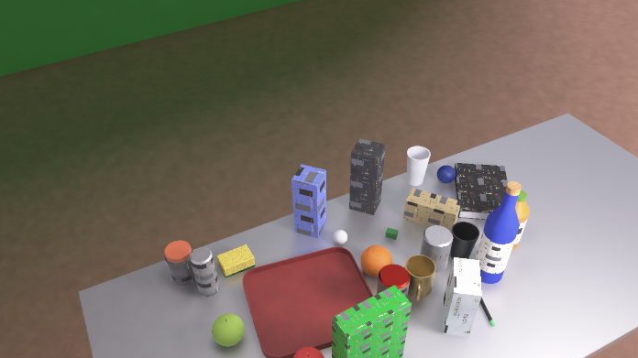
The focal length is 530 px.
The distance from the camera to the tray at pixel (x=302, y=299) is 1.31 metres.
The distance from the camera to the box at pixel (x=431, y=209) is 1.46 metres.
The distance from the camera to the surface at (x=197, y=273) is 1.26 metres.
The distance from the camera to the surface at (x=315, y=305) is 1.30 metres.
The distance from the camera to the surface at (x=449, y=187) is 1.63 metres.
